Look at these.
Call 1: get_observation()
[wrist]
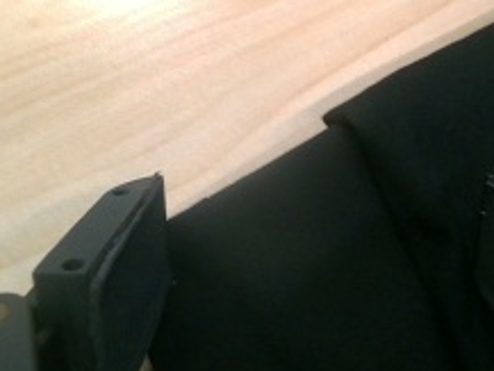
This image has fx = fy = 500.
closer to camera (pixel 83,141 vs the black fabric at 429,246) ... black fabric at 429,246
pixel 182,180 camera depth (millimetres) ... 112
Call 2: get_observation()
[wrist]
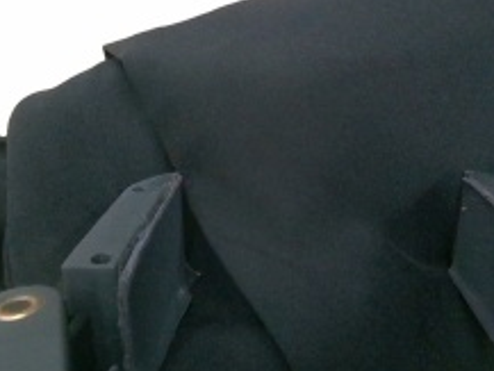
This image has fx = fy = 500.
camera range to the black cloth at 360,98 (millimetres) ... 124
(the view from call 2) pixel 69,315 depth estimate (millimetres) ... 72
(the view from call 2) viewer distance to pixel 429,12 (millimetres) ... 146
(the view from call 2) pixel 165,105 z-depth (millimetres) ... 130
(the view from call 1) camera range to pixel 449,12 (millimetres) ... 160
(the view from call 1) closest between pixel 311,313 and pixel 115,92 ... pixel 311,313
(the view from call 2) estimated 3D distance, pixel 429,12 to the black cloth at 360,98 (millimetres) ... 46
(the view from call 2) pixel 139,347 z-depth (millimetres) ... 76
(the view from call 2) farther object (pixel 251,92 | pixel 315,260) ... pixel 251,92
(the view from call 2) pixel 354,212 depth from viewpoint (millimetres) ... 112
